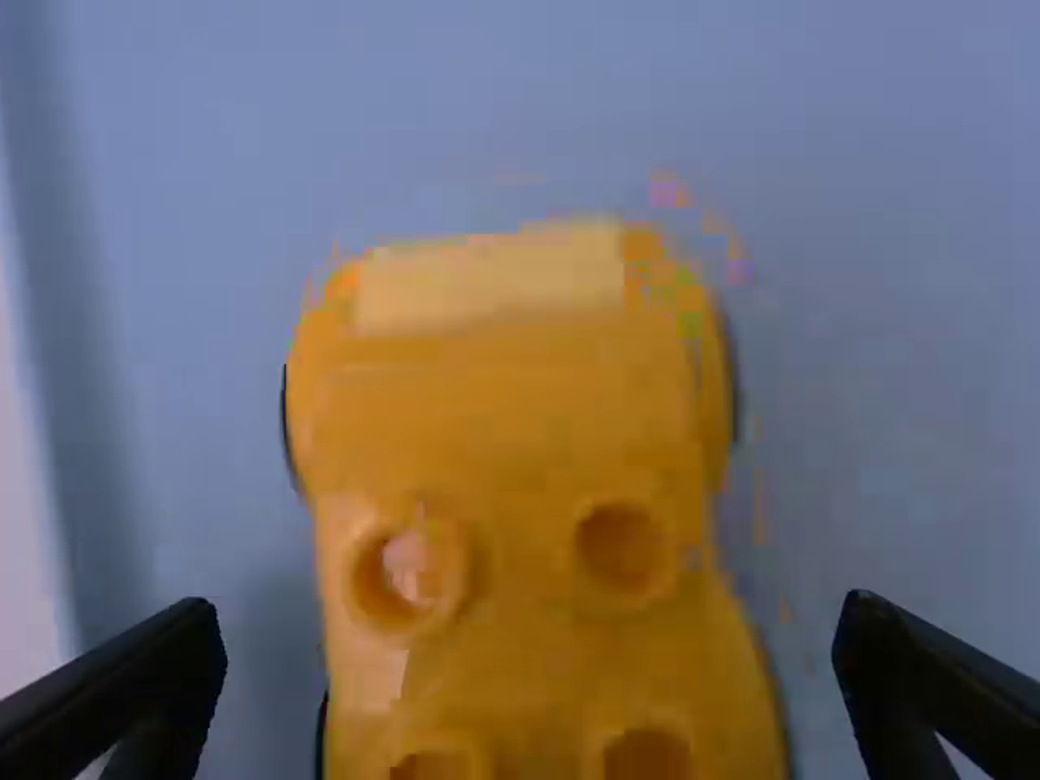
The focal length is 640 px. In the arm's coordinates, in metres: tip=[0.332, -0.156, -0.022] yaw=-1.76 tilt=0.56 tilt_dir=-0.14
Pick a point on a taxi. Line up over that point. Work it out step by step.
Taxi: pixel (511, 486)
Where the gripper would land: (526, 631)
Error right in the image ≈ 0.000 m
Error up in the image ≈ 0.022 m
Image right, in the arm's axes = (cos(yaw), sin(yaw)) = (cos(-1.76), sin(-1.76)) = (-0.188, -0.982)
Image up, in the arm's axes = (-sin(yaw), cos(yaw)) = (0.982, -0.188)
Move = error right × image right + error up × image up = 0.000 × (-0.188, -0.982) + 0.022 × (0.982, -0.188) = (0.022, -0.004) m
Goal = tip + move = (0.332, -0.156) + (0.022, -0.004) = (0.354, -0.160) m
Distance to move = √(0.022² + (-0.004)²) = 0.022 m
Already lined up (within 0.02 m)? 0.022 ≥ 0.02, so no
